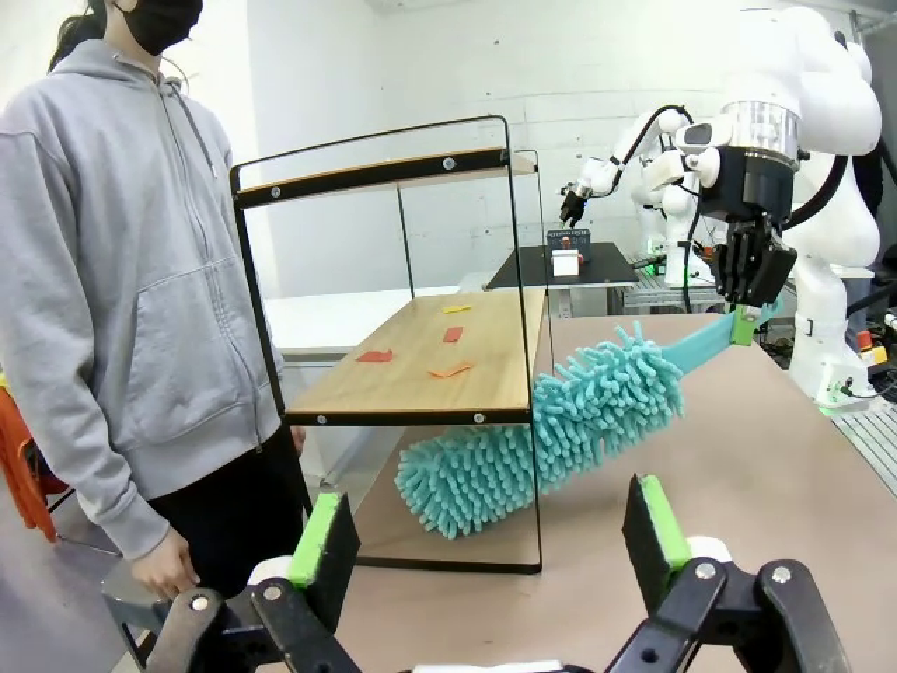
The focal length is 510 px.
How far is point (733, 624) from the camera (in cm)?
8.3
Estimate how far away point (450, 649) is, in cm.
33.5
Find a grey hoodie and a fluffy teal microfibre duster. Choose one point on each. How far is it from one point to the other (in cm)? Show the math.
Grey hoodie: at (132, 358), depth ≈ 48.8 cm
Fluffy teal microfibre duster: at (466, 477), depth ≈ 45.0 cm
Difference across the image ≈ 38.0 cm
Depth difference = 48.8 - 45.0 = 3.8 cm
Distance = √(difference across the image² + depth difference²) = √(38.0² + 3.8²) = 38.2 cm
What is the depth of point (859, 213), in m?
0.672
